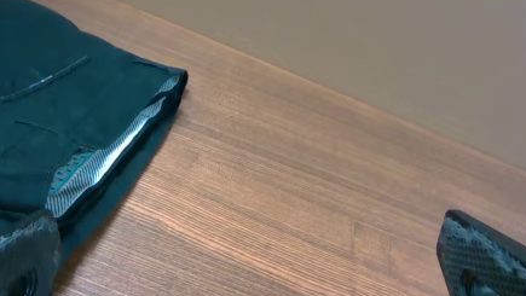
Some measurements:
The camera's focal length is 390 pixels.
> how much further does the gripper need to advance to be level with the black cloth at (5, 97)
Roughly is fine.
22 cm
> Would you say the black cloth is left or right of the gripper?
Left
